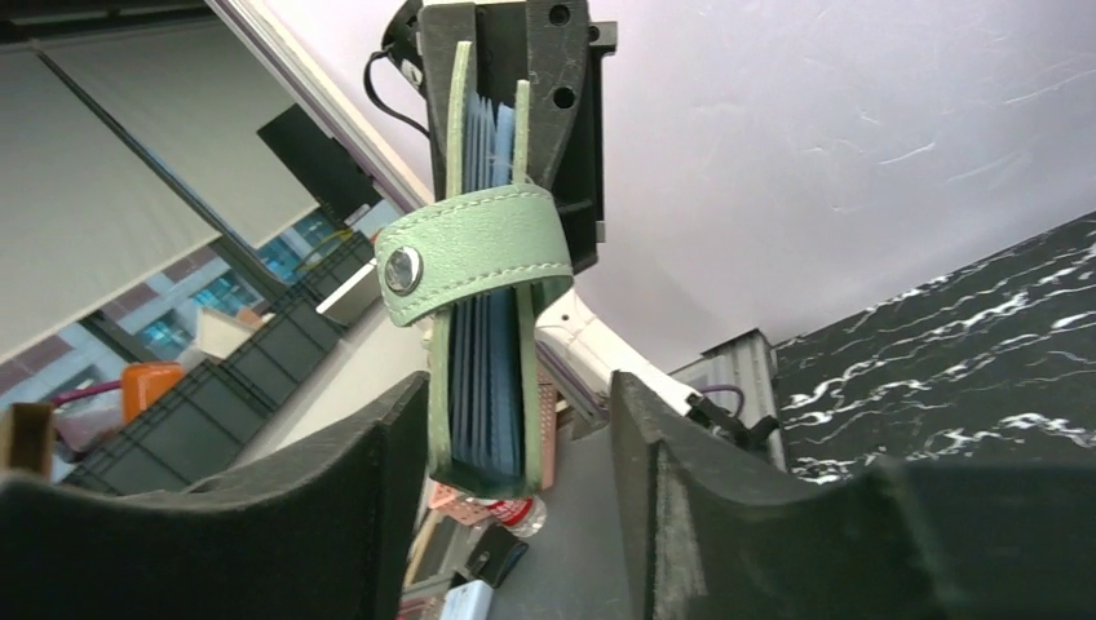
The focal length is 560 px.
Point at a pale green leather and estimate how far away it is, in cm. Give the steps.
Position in the image: (485, 235)
Opposite edges: (458, 197), (480, 293)
Span in pixels = √((480 - 458)² + (293 - 197)²) = 98 px
Actual span ≈ 2.1 cm
Depth = focal length · actual span / span in pixels = 560 · 2.1 / 98 = 12.0 cm
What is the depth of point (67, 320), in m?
2.18
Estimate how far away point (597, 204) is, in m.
0.24
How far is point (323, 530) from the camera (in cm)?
6.9
